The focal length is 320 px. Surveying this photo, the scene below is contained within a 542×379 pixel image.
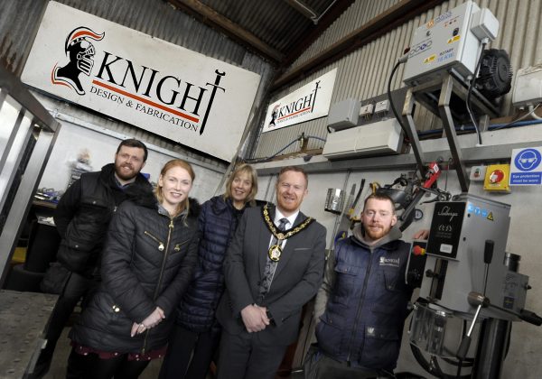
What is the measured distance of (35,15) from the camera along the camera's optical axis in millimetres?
4293

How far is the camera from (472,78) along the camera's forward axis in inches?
71.0

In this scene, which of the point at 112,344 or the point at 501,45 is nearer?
the point at 112,344

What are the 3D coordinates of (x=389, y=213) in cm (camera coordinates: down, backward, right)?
(11, -154, 57)

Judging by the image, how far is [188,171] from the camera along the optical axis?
151cm

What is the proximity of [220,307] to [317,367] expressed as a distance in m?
0.53

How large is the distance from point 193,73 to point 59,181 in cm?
240

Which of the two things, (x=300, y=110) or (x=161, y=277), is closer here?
(x=161, y=277)

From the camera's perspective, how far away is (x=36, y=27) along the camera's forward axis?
428 centimetres

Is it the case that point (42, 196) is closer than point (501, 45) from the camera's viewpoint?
No

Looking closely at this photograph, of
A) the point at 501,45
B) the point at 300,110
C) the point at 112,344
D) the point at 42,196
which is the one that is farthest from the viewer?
the point at 300,110

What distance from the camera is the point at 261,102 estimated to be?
18.2 ft

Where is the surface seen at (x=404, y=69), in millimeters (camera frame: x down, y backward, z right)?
(-1080, -2885, 1193)

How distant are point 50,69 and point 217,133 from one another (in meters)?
2.33

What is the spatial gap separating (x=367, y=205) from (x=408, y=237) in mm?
876

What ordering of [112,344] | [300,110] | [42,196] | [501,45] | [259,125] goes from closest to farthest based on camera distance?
[112,344] → [501,45] → [42,196] → [300,110] → [259,125]

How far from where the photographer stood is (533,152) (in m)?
1.65

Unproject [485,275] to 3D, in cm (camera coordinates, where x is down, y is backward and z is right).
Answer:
(30, -111, 74)

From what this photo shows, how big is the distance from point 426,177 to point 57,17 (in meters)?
5.00

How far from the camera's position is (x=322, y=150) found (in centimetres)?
339

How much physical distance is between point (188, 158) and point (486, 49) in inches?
156

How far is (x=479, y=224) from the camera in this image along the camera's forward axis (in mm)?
1129

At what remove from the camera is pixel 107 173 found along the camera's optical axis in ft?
6.19
